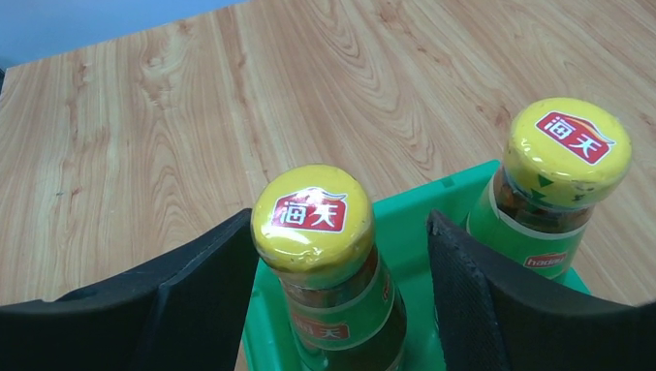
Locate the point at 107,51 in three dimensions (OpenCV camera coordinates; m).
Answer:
(-0.253, -0.154, 0.487)

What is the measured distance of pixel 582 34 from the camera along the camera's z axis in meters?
0.399

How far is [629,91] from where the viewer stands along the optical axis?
0.352 metres

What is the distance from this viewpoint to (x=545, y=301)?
0.221ft

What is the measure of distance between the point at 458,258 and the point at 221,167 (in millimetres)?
304

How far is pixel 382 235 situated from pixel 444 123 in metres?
0.159

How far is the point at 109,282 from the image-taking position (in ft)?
0.290

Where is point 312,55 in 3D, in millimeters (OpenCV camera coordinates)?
(-16, -137, 436)

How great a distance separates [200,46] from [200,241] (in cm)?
40.9

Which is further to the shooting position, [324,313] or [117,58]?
[117,58]

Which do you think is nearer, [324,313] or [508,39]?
[324,313]

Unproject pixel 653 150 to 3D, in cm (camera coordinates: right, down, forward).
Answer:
(26.4, -2.8, 31.7)

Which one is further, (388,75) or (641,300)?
(388,75)

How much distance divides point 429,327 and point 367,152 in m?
0.152

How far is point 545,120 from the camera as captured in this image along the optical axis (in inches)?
4.53

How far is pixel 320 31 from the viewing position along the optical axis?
45.6cm

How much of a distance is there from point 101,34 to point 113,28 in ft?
0.059

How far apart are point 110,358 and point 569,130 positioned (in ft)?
0.387

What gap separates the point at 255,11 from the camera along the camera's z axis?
494mm

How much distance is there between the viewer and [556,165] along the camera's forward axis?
108 mm

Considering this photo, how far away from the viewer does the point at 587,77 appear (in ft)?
1.204

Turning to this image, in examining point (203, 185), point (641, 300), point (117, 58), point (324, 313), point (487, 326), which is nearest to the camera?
point (487, 326)

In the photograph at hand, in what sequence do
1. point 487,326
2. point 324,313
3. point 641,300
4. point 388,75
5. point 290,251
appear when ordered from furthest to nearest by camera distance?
point 388,75 → point 641,300 → point 324,313 → point 290,251 → point 487,326
